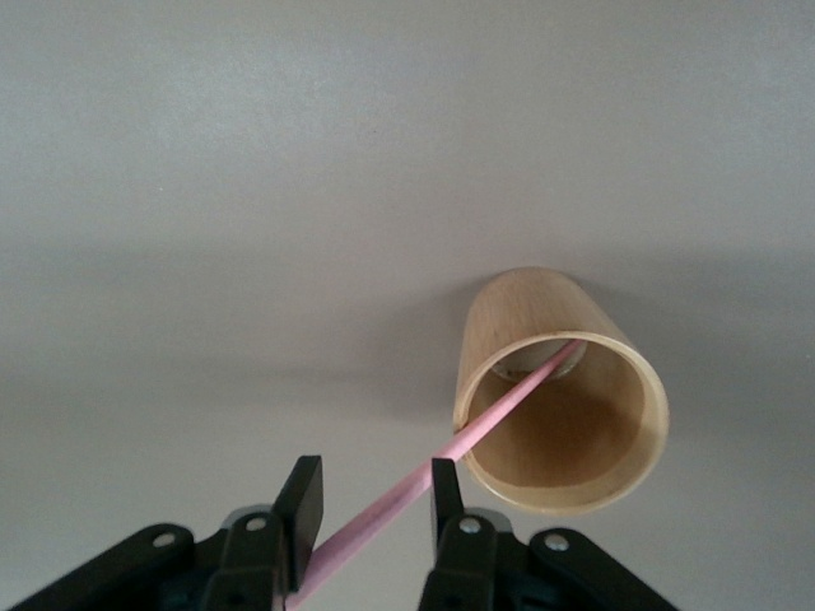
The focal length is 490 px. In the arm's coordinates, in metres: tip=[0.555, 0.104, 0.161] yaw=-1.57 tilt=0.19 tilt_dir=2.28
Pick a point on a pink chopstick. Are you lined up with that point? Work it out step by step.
Pink chopstick: at (354, 535)
Spot straight below the gripper: (378, 486)
Offset right in the image ~ -0.003 m
Offset up in the image ~ -0.005 m
Image right, in the arm's axes = (cos(yaw), sin(yaw)) = (cos(-1.57), sin(-1.57)) = (0.001, -1.000)
Image up, in the arm's axes = (-sin(yaw), cos(yaw)) = (1.000, 0.001)
Move = offset right * image right + offset up * image up = -0.003 * (0.001, -1.000) + (-0.005) * (1.000, 0.001) = (-0.005, 0.003) m
Target = tip + move = (0.555, 0.104) + (-0.005, 0.003) = (0.550, 0.107) m
Distance to move = sqrt((-0.005)**2 + 0.003**2) = 0.006 m
Lined up (within 0.02 m)? 0.006 < 0.02, so yes
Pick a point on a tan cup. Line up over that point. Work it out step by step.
Tan cup: at (587, 435)
Spot straight below the gripper: (378, 486)
Offset right in the image ~ 0.085 m
Offset up in the image ~ -0.020 m (as if seen from straight overhead; perspective puts the point's pixel above the landing spot)
Image right, in the arm's axes = (cos(yaw), sin(yaw)) = (cos(-1.57), sin(-1.57)) = (0.001, -1.000)
Image up, in the arm's axes = (-sin(yaw), cos(yaw)) = (1.000, 0.001)
Move = offset right * image right + offset up * image up = 0.085 * (0.001, -1.000) + (-0.020) * (1.000, 0.001) = (-0.020, -0.085) m
Target = tip + move = (0.555, 0.104) + (-0.020, -0.085) = (0.535, 0.019) m
Distance to move = sqrt((-0.020)**2 + (-0.085)**2) = 0.087 m
Lined up before moving (within 0.02 m)? 0.087 >= 0.02, so no
